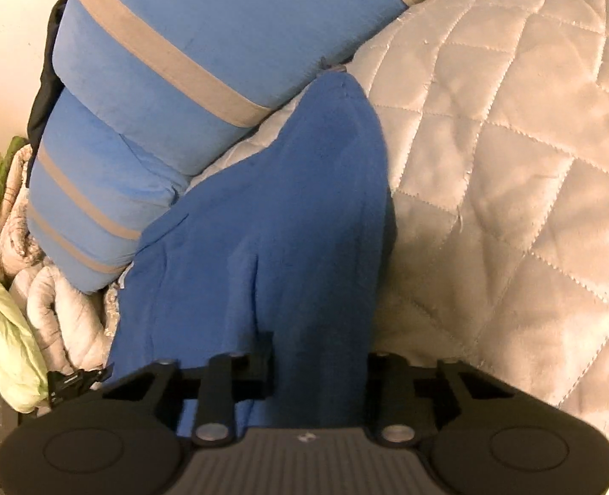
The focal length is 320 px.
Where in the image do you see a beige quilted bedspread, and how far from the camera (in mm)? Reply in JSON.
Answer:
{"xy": [519, 189], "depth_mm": 107}

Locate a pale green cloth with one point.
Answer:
[10, 339]

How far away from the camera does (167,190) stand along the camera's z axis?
0.448m

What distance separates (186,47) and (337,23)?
145 millimetres

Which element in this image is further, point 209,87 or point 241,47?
point 209,87

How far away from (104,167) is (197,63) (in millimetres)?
260

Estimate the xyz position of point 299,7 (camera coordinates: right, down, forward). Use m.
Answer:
(-0.004, -0.197, 0.203)

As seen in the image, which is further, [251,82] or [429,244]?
[251,82]

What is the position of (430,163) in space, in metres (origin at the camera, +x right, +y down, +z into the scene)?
(0.065, -0.044, 0.150)

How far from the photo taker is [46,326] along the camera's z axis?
2.066 ft

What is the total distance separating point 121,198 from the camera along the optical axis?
44.8 centimetres

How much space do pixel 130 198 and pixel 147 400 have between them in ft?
1.517

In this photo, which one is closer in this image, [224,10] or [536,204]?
[536,204]

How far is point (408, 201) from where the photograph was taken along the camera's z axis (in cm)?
16.0

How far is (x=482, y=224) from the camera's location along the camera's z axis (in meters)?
0.120

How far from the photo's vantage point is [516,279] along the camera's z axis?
0.334 feet

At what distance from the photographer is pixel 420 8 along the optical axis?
0.176 m

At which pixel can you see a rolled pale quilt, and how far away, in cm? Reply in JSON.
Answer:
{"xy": [55, 292], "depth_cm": 68.0}

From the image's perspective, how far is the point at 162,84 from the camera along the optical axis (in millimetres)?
287

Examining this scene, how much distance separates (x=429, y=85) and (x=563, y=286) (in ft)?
0.410
